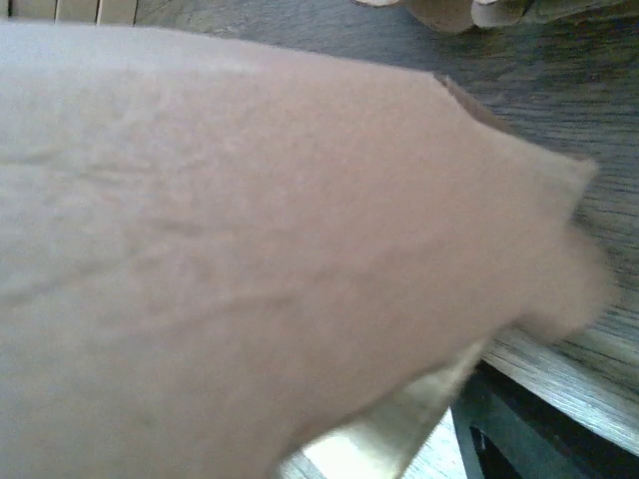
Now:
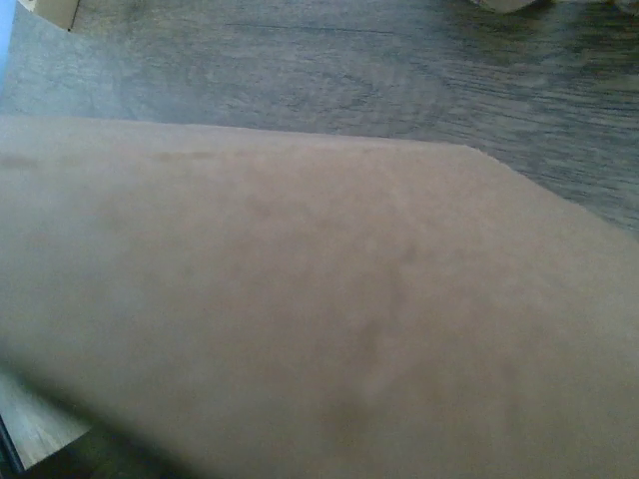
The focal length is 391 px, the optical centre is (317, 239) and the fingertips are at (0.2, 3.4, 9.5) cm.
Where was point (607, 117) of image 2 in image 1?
[564, 130]
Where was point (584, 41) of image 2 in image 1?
[535, 53]
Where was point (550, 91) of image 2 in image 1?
[508, 107]
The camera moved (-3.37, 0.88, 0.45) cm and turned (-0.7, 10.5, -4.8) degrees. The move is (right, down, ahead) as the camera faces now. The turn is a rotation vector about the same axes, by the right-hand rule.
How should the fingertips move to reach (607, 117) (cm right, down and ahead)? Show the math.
In image 1: (564, 130)
Lens distortion: small
Corrected for the turn = (564, 130) rotated by (0.7, -10.5, 4.8) degrees = (481, 151)
Disparity in x = 481 − 607 = -126 px
Pixels from centre = 481 − 317 = 164 px
Depth = (focal length × move right − pixels from centre × move ahead) / disparity = (391 × (-3.37) − 164 × 0.45) / (-126) = (-1317.67 − 73.8) / (-126) = -1391.47 / (-126) = 11.0 cm
Right of the camera ≈ 8.3 cm
Down from the camera ≈ -3.5 cm
From the fingertips = (right, down, depth) − fingertips = (8.3, -3.5, 11.0) − (0.2, 3.4, 9.5) = (8.1, -6.9, 1.5) cm
Between the fingers? no
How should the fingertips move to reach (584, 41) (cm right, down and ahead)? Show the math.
In image 1: (535, 53)
Lens distortion: small
Corrected for the turn = (535, 53) rotated by (0.7, -10.5, 4.8) degrees = (463, 77)
Disparity in x = 463 − 584 = -121 px
Pixels from centre = 463 − 317 = 146 px
Depth = (focal length × move right − pixels from centre × move ahead) / disparity = (391 × (-3.37) − 146 × 0.45) / (-121) = (-1317.67 − 65.7) / (-121) = -1383.37 / (-121) = 11.4 cm
Right of the camera ≈ 7.9 cm
Down from the camera ≈ -5.8 cm
From the fingertips = (right, down, depth) − fingertips = (7.9, -5.8, 11.4) − (0.2, 3.4, 9.5) = (7.7, -9.2, 1.9) cm
Between the fingers? no
